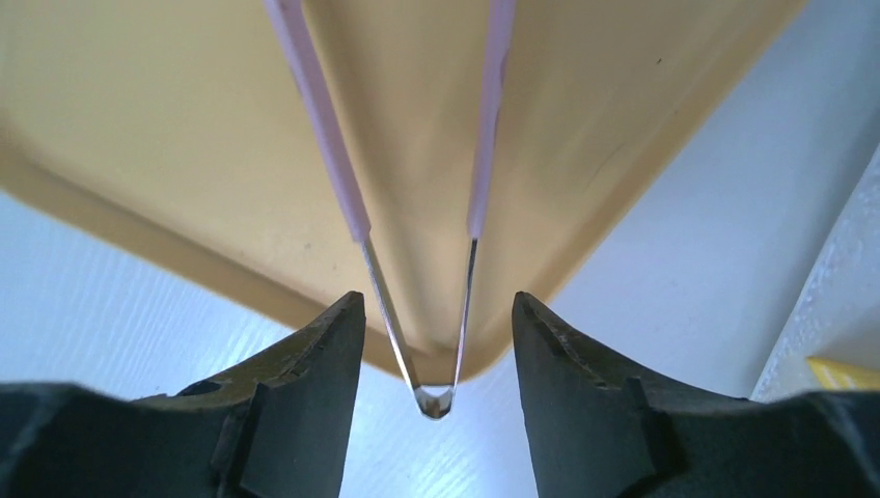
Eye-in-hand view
The tan board seen at (160, 149) left of the jaws? Return a boolean.
true
Seen in the photo, is the tan board seen at (160, 149) positioned left or right of the yellow board seen at (842, 378)?
left
Is 7.2 cm of forward travel too little to carry the fingertips to the point where they line up with the tan board seen at (160, 149)? Return a boolean.
false
